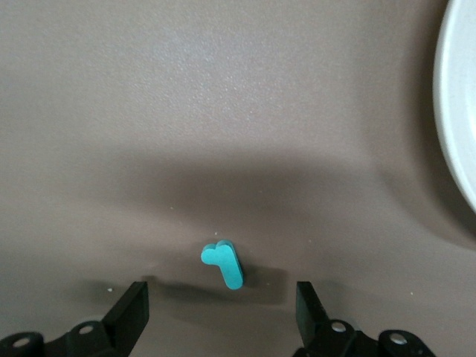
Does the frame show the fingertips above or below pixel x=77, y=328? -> Above
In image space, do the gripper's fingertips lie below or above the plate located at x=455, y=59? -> Below
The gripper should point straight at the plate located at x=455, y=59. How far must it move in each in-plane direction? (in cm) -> Right: 10.4 cm / up: 11.8 cm
